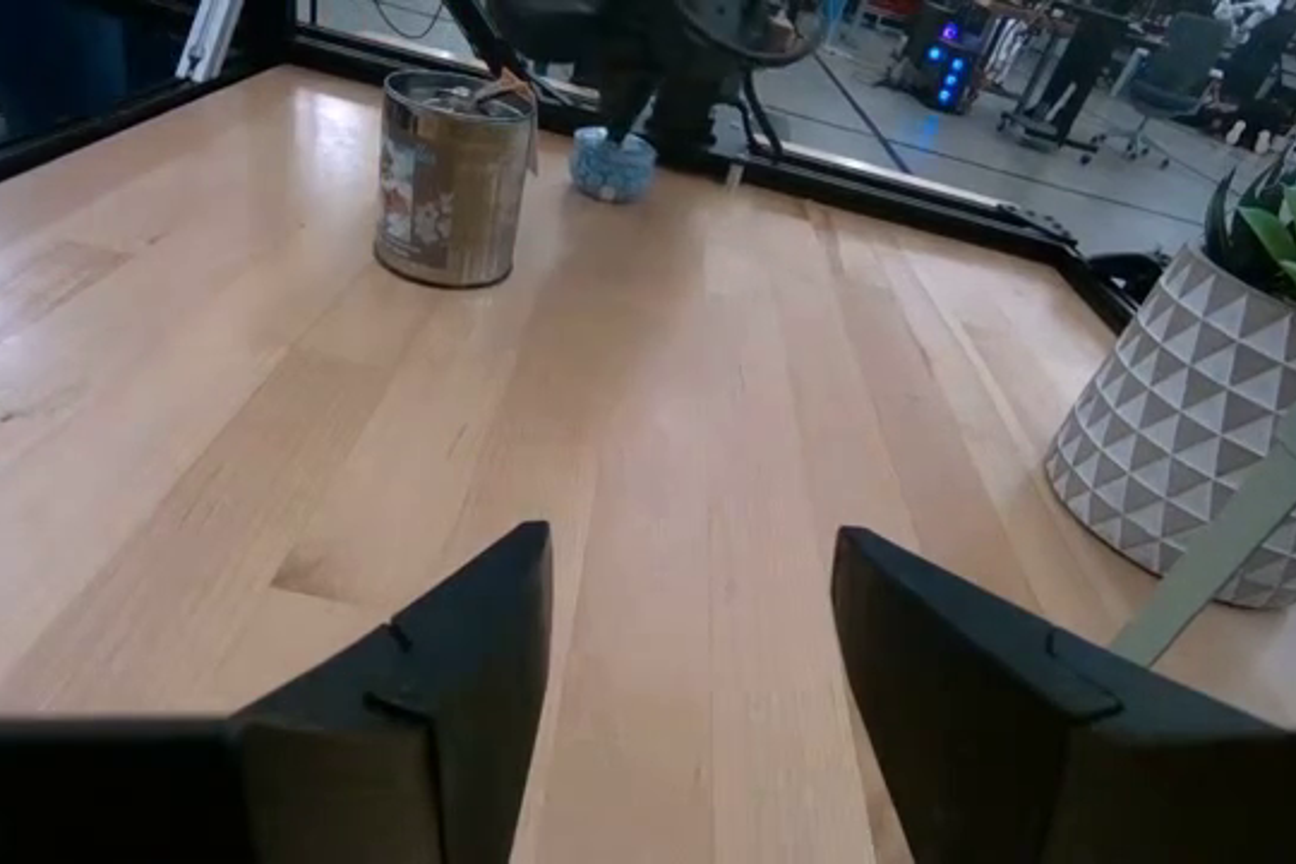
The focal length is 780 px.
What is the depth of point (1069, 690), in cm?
6.3
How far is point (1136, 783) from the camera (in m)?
0.05
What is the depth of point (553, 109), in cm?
67.8
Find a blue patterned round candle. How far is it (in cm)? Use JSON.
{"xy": [608, 166], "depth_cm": 55.5}
